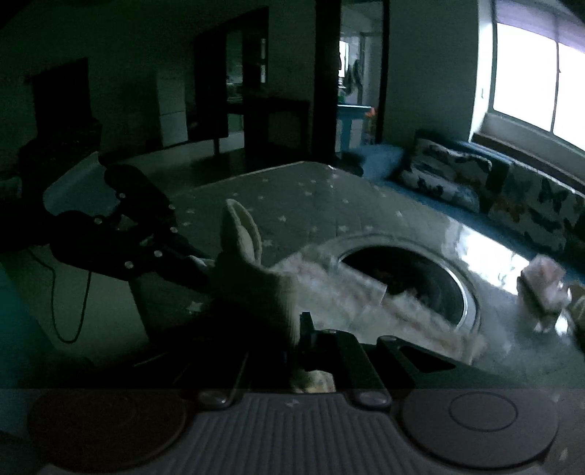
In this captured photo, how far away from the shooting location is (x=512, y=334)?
309 millimetres

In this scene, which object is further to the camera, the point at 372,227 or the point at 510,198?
the point at 510,198

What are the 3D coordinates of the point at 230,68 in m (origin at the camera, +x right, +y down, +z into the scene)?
(-0.916, -2.722, 3.269)

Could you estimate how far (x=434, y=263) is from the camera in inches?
17.96

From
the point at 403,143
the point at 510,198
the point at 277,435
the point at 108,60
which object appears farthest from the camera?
the point at 108,60

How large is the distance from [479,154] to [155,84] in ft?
13.873

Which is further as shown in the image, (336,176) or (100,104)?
(100,104)

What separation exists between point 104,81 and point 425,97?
4.079m

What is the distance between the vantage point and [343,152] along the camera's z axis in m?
1.567

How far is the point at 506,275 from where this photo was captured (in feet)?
1.416

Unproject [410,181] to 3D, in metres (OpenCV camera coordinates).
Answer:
(0.766, -0.464, 1.612)

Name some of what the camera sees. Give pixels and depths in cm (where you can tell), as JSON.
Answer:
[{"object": "table", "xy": [293, 197], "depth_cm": 64.9}, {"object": "cable", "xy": [53, 303]}, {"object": "shirt", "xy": [366, 296], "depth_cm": 37.8}, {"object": "inset", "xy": [413, 281], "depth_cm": 41.5}]

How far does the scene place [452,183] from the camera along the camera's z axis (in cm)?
153.1

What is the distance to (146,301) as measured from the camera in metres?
0.350

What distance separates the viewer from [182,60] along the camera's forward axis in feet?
10.547

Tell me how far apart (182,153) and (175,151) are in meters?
0.283

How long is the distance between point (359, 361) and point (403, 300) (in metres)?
0.336

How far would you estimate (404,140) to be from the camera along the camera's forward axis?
1.930 metres
